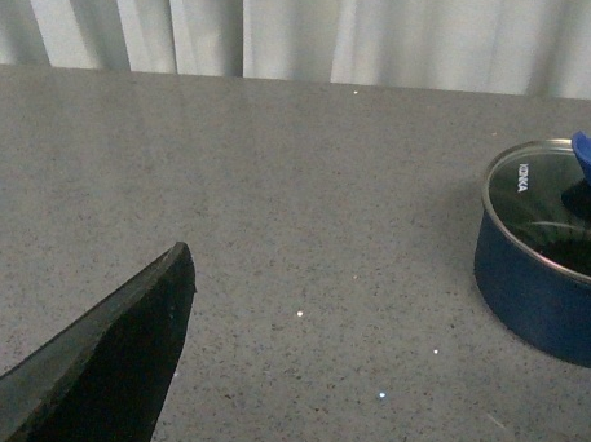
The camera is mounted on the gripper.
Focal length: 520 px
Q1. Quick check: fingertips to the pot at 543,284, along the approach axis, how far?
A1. The pot at 543,284: 17 centimeters.

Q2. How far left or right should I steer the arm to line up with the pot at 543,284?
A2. About 12 centimeters right, I think.

